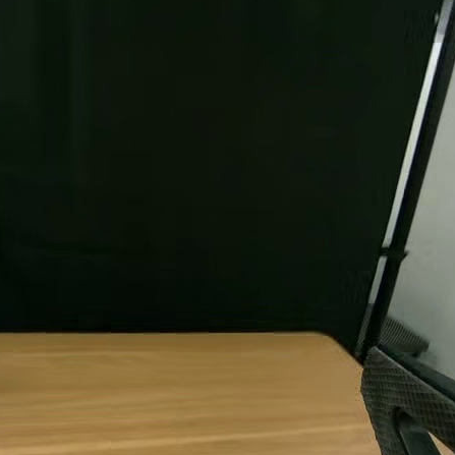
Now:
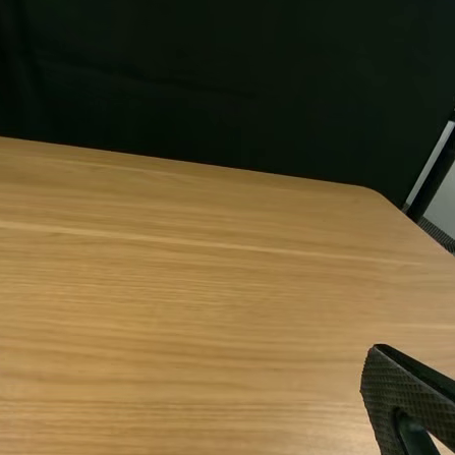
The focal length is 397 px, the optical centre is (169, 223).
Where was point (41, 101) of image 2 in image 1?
[7, 285]
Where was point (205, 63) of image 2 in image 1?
[156, 237]
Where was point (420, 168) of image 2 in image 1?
[367, 299]
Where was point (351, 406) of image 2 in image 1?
out of view
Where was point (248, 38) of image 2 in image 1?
[192, 213]
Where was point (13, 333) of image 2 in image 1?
out of view
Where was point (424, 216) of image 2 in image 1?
[392, 314]
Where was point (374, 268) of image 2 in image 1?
[332, 439]
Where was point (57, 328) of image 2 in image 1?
out of view
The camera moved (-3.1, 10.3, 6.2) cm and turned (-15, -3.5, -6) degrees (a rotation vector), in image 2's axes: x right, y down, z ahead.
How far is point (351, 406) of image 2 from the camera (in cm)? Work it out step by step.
Match in image 1: out of view, so can't triangulate
Estimated depth ~ 28.6 cm
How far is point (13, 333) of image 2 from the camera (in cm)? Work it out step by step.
Match in image 1: out of view, so can't triangulate
Estimated depth ~ 28.7 cm
